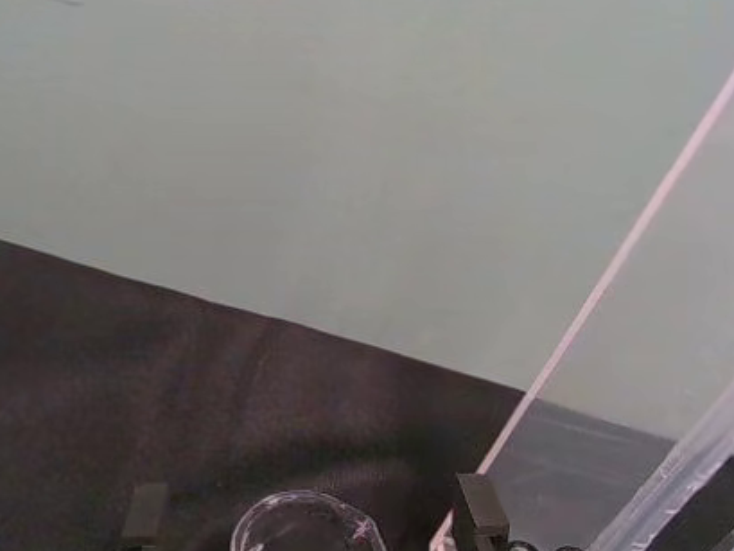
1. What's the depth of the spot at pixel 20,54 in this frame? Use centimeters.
60.1 cm
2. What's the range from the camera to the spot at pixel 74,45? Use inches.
23.4 in
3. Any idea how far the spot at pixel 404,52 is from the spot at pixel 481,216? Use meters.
0.172 m
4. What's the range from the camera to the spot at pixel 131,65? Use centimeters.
60.2 cm
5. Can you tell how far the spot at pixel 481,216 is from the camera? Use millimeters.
670 mm
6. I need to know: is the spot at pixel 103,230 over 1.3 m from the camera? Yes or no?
No
